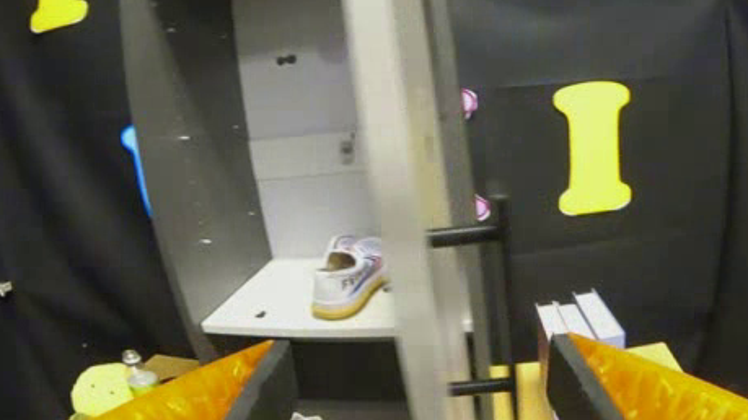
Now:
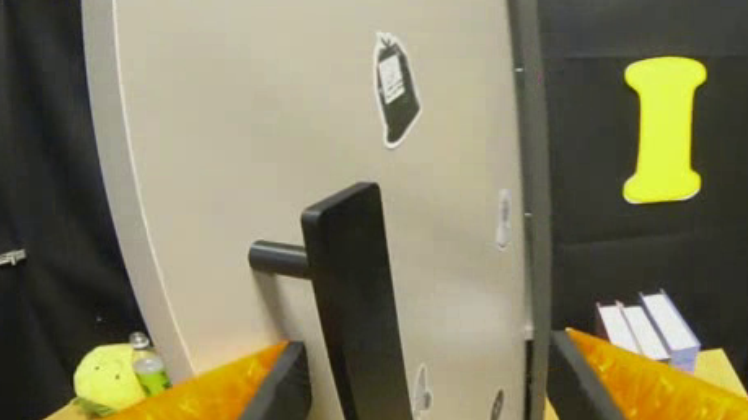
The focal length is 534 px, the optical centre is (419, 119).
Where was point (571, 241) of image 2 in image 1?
[515, 252]
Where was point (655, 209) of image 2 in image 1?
[591, 219]
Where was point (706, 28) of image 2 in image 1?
[630, 53]
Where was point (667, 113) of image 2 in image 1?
[595, 132]
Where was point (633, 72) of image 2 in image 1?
[561, 97]
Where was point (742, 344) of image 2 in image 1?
[688, 339]
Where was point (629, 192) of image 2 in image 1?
[565, 205]
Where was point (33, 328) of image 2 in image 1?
[23, 354]
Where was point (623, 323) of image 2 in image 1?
[558, 319]
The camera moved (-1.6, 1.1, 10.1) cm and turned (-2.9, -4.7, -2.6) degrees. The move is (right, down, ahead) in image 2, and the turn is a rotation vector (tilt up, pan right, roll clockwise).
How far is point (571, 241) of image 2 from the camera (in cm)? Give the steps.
In image 1: (515, 252)
Lens distortion: too large to triangulate
Depth by eye ≈ 95.7 cm
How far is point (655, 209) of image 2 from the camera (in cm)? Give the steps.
In image 1: (591, 219)
Lens distortion: too large to triangulate
Depth by eye ≈ 92.8 cm
